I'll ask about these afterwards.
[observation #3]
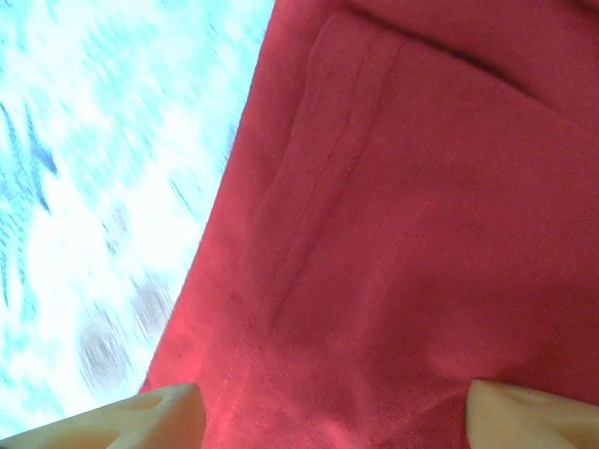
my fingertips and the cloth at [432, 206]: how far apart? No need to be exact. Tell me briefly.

Around 5 centimeters, I'd say.

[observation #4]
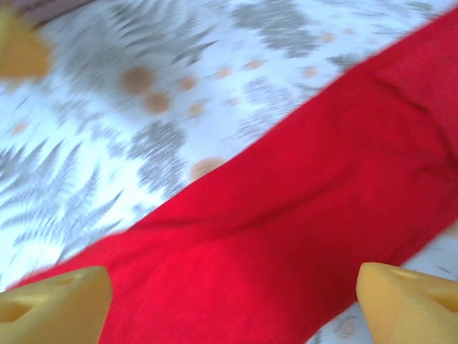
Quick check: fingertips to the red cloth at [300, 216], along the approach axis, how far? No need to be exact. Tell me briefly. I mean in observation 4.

About 13 centimeters along the axis.

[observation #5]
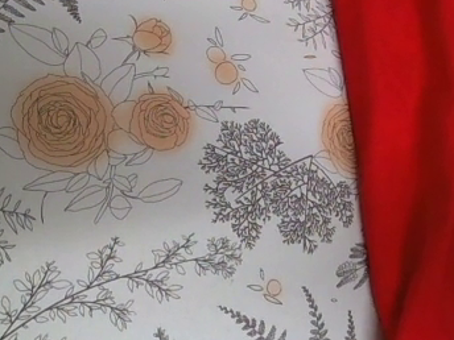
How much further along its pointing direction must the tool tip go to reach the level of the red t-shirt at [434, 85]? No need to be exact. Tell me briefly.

I'd say 21 centimeters.

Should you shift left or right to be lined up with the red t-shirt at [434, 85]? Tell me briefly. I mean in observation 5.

Right for the red t-shirt at [434, 85].

